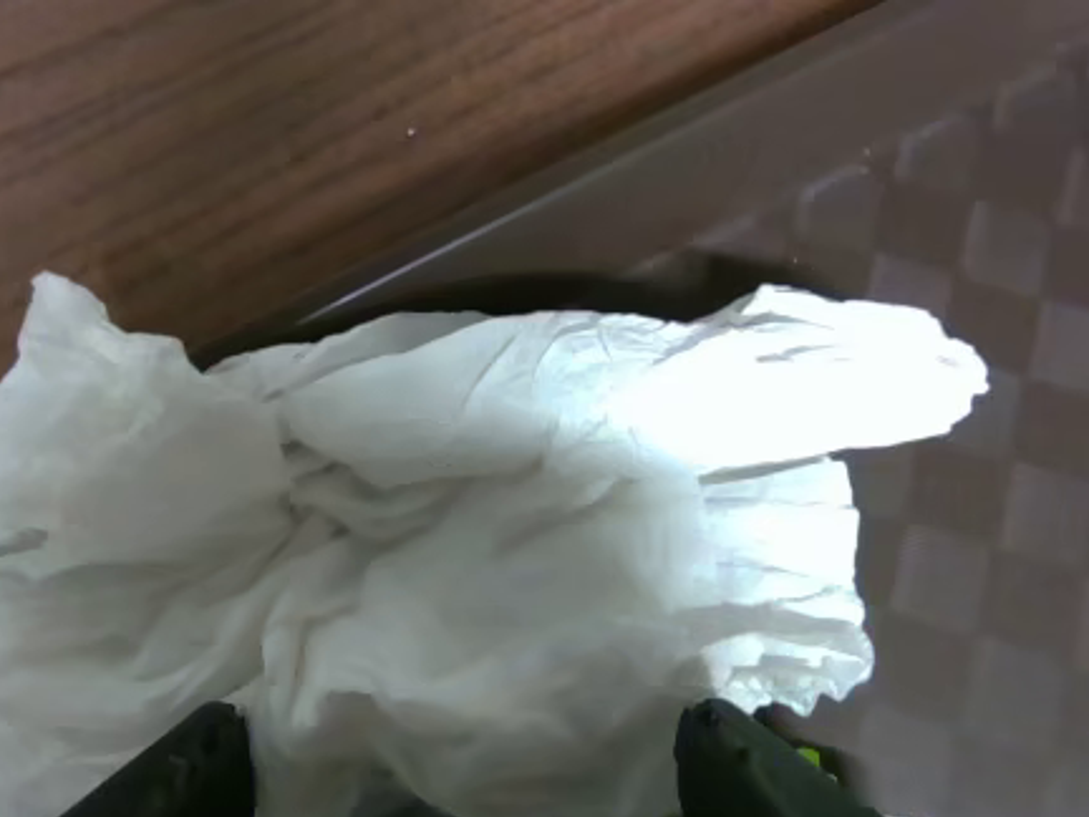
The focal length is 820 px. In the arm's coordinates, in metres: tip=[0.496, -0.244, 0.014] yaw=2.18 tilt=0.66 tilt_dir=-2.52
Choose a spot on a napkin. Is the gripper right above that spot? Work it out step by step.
Napkin: at (399, 528)
Where the gripper would land: (449, 745)
Offset right in the image ≈ -0.007 m
Offset up in the image ≈ 0.025 m
Image right, in the arm's axes = (cos(yaw), sin(yaw)) = (cos(2.18), sin(2.18)) = (-0.572, 0.820)
Image up, in the arm's axes = (-sin(yaw), cos(yaw)) = (-0.820, -0.572)
Move = offset right × image right + offset up × image up = -0.007 × (-0.572, 0.820) + 0.025 × (-0.820, -0.572) = (-0.016, -0.020) m
Goal = tip + move = (0.496, -0.244) + (-0.016, -0.020) = (0.480, -0.264) m
Length of the move = √((-0.016)² + (-0.020)²) = 0.026 m
Lined up (within 0.02 m)? 0.026 ≥ 0.02, so no
